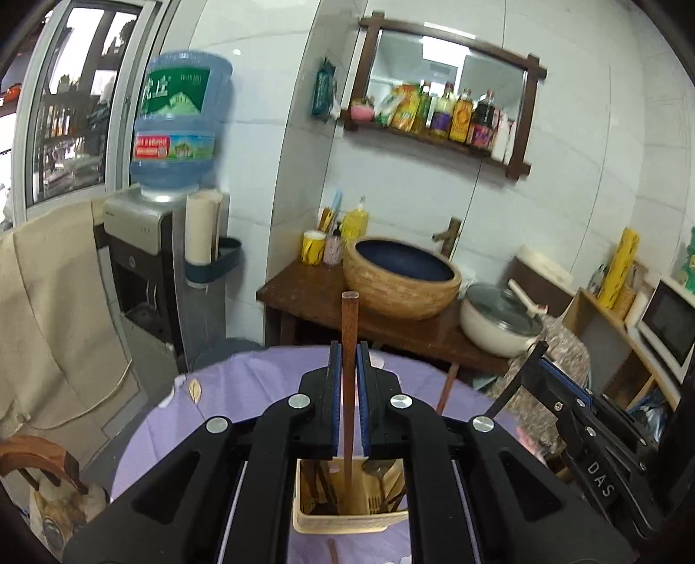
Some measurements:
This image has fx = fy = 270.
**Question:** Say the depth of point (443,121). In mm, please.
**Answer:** That's 764 millimeters.

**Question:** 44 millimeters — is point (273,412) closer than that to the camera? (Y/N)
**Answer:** N

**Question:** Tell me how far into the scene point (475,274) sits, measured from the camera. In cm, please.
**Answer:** Roughly 102.8 centimeters from the viewpoint.

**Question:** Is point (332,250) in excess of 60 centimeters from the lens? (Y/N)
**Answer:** Y

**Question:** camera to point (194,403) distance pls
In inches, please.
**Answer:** It's 14.6 inches away.

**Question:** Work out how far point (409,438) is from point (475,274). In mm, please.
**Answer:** About 1096 millimeters, straight-line.

